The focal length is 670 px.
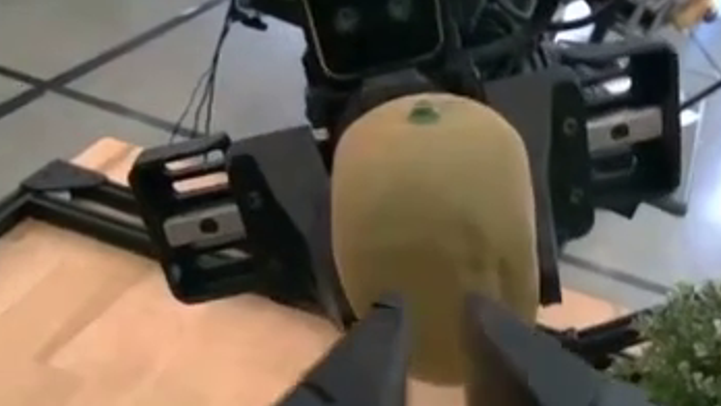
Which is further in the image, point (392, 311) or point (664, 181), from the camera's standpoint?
point (664, 181)

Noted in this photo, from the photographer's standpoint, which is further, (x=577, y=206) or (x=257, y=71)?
(x=257, y=71)

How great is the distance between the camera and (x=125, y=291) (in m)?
0.598

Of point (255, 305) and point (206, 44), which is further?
point (206, 44)

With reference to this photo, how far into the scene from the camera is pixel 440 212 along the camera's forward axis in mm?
138

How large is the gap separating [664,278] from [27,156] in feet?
7.728

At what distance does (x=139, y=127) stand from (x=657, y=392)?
7.967 feet

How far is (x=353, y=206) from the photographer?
14.5cm

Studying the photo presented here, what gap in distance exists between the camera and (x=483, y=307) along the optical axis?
0.098m

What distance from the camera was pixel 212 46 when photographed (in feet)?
11.443

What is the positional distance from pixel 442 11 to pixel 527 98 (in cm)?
4.4

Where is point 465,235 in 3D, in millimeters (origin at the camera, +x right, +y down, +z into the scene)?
(22, 7, 139)

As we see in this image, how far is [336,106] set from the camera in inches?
9.18

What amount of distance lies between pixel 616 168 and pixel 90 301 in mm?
479

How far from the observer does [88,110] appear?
2632 millimetres

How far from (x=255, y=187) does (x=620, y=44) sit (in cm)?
12.8

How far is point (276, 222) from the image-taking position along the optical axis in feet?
0.703

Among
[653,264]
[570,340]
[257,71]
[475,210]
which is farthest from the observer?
[257,71]

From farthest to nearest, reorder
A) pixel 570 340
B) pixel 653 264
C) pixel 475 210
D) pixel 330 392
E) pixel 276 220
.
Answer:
pixel 653 264 > pixel 570 340 > pixel 276 220 > pixel 475 210 > pixel 330 392

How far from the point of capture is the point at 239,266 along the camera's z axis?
0.792ft

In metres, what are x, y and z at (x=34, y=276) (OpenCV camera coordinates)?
(-0.284, 0.064, 0.586)

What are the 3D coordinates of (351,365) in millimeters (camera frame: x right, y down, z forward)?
(-1, 19, 79)

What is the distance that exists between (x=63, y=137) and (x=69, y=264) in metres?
2.007
